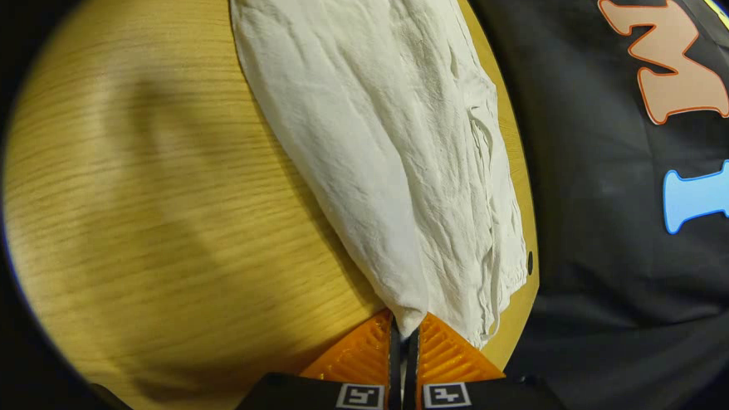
Can you measure the spot at pixel <546, 232> to the spot at pixel <335, 266>?
A. 0.66m B. 2.52m C. 1.29m
A
what is distance of the spot at pixel <546, 358> to the camera
A. 1.02m B. 0.52m
B
How far away from the viewer does the spot at pixel <430, 341> sit?
A. 0.18m B. 0.56m C. 0.10m D. 0.32m
C
i need the depth for the spot at pixel <222, 284>
A. 0.08m B. 0.05m C. 0.04m D. 0.02m
A
distance from the spot at pixel <430, 341> to the spot at pixel <546, 358>?
A. 0.78m B. 1.25m
A
